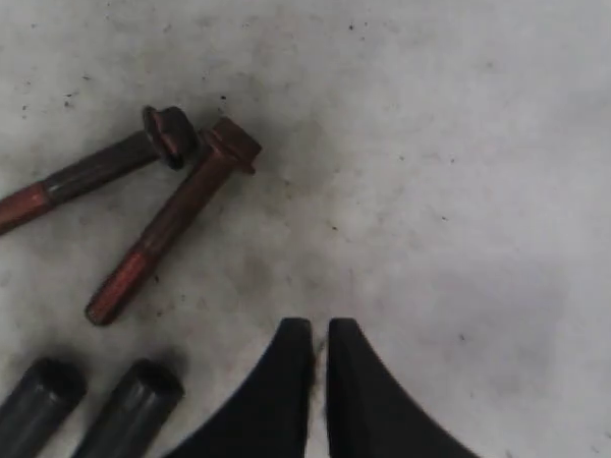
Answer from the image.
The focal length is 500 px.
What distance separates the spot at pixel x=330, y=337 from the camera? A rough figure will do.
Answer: Maybe 10 centimeters.
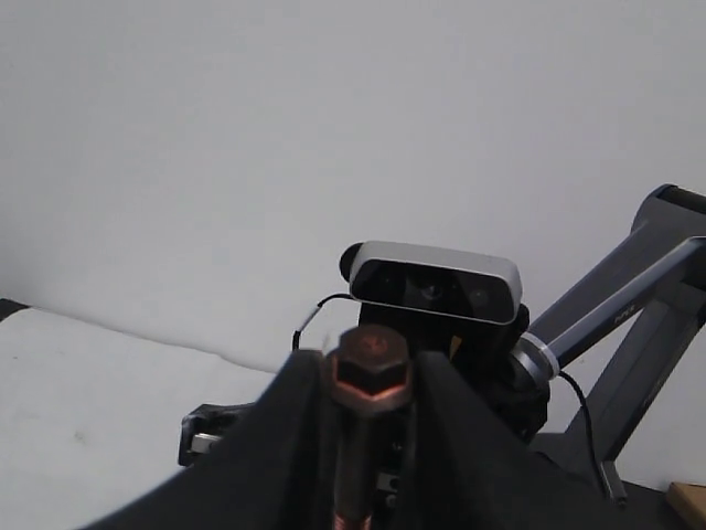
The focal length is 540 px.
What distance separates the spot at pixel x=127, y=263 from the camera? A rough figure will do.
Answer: Maybe 73 centimeters.
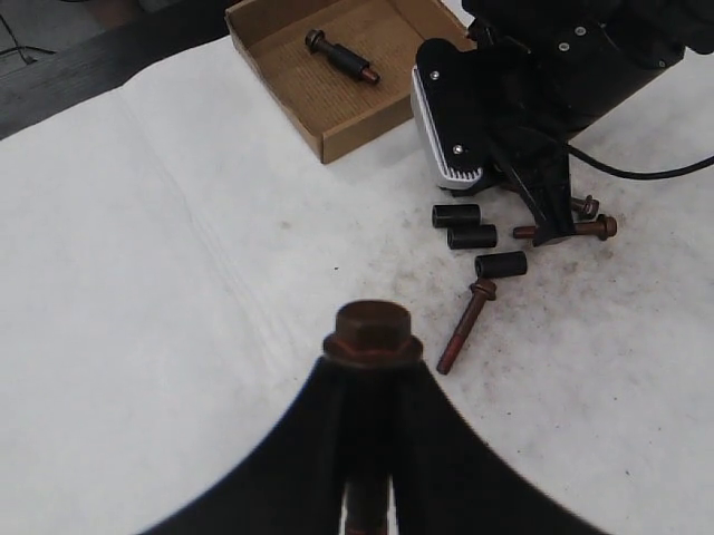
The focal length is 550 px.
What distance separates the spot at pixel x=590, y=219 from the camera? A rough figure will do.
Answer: Maybe 42 centimeters.
